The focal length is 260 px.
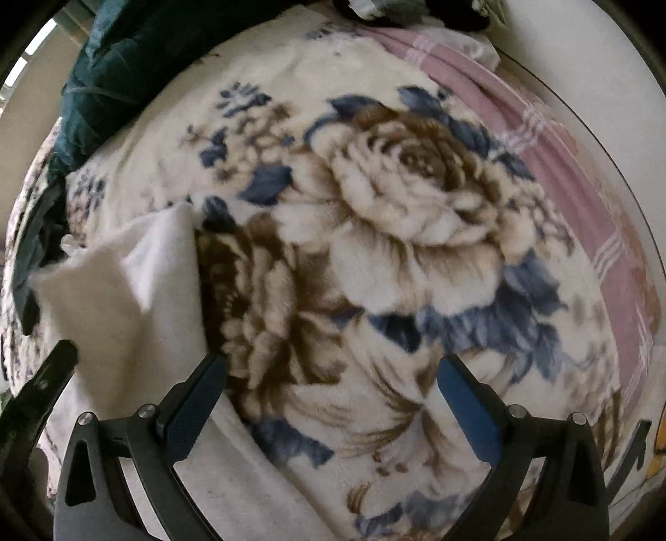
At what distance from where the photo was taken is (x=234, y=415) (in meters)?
0.163

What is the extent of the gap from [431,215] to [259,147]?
0.167 metres

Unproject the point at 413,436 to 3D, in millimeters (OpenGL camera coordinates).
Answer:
(55, -101, -145)

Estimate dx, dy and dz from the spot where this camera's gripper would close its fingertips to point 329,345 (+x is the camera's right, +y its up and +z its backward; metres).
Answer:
(-0.003, -0.003, -0.040)

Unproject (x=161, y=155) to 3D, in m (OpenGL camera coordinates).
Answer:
(-0.216, 0.165, -0.241)

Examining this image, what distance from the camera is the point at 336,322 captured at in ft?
0.562

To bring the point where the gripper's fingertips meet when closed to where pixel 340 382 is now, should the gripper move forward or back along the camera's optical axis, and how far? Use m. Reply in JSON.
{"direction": "forward", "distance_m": 0.033}

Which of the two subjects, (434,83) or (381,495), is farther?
(434,83)

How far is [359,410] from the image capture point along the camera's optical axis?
0.512 feet

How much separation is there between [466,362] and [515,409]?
8.9 centimetres

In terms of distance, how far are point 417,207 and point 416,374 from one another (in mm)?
118

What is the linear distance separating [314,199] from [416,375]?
148mm

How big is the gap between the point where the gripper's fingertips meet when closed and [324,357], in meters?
0.041

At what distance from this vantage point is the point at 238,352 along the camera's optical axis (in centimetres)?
17.9

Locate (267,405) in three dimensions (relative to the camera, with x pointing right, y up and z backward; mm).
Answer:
(-47, -86, -167)

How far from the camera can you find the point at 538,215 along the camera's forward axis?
15.5cm

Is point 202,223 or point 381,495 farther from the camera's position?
point 202,223

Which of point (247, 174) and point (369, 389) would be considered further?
point (247, 174)

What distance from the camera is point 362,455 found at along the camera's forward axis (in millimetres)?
148

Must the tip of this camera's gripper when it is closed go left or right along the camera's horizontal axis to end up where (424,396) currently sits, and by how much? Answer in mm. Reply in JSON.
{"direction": "right", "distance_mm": 60}

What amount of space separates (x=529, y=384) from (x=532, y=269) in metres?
0.086

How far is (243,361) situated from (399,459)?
133mm

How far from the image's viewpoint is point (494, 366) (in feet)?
0.473

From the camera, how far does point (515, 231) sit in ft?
0.519

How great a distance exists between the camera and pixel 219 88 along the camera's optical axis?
0.246 m
